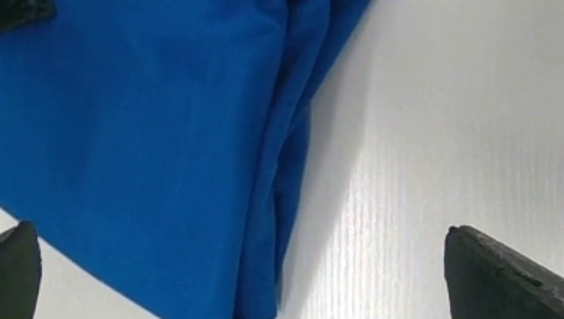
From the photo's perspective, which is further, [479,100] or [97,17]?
[97,17]

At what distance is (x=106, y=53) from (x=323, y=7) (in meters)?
0.129

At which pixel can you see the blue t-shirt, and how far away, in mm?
(144, 66), 323 mm

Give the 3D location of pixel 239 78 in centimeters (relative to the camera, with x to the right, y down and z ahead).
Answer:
(-1.8, -3.4, 27.8)

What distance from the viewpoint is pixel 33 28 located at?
0.368 meters

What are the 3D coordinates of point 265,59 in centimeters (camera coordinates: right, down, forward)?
(-0.7, -4.0, 27.0)

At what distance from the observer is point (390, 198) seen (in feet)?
0.905

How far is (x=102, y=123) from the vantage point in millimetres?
349

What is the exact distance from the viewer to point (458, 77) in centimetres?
25.6

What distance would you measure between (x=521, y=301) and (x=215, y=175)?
20.0cm

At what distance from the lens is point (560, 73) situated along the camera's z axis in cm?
23.4

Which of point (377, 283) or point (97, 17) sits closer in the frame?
point (377, 283)

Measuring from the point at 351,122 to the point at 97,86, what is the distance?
0.468 ft

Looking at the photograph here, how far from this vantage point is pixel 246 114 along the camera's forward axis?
0.917 ft

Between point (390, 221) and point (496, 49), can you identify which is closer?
point (496, 49)

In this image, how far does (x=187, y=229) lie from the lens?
12.30 inches

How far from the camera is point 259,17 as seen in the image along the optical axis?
0.875 feet
